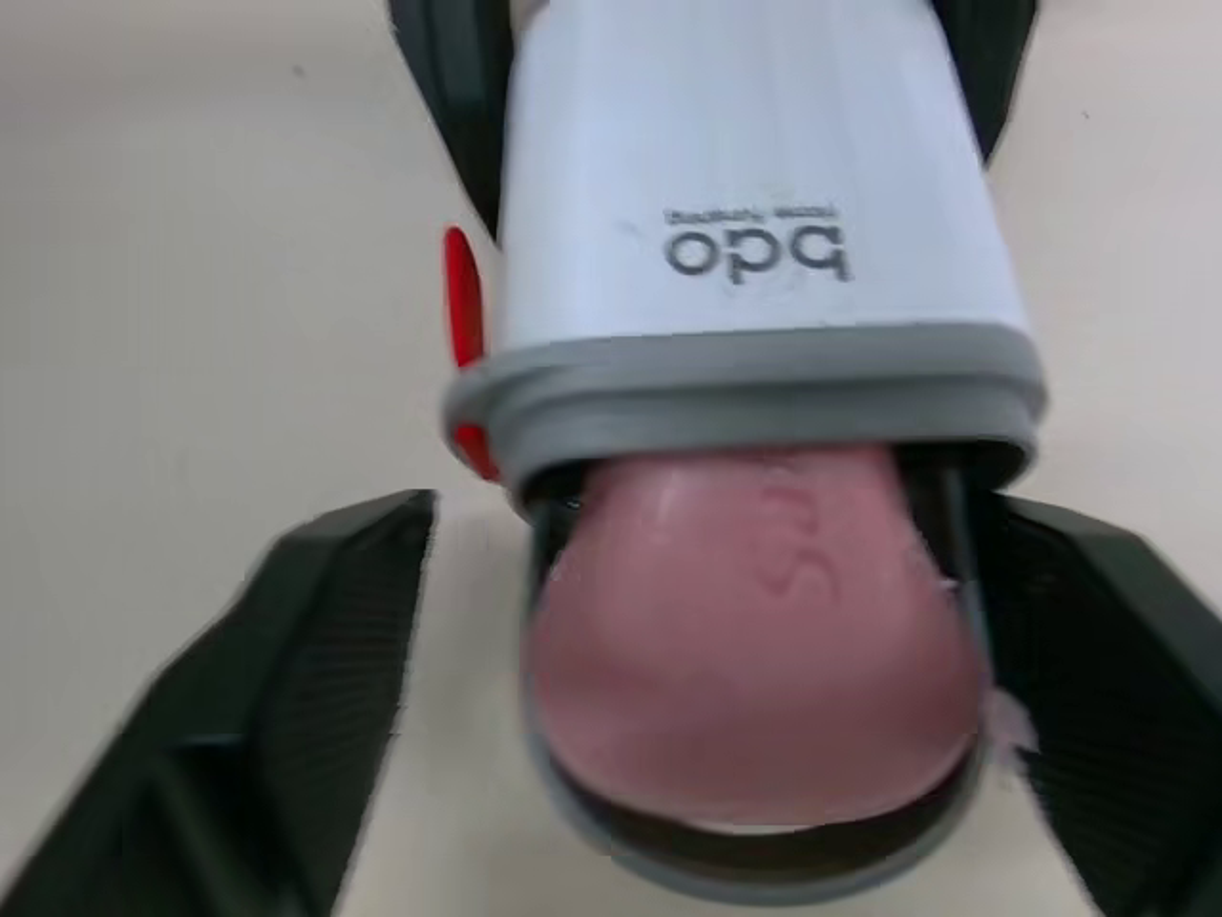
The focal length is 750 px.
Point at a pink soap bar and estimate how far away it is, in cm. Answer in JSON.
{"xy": [755, 593], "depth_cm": 6.7}
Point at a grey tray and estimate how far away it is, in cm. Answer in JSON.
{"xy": [764, 872], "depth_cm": 7.8}
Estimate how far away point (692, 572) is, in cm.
6.9
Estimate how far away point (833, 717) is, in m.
0.067
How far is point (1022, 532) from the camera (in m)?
0.080
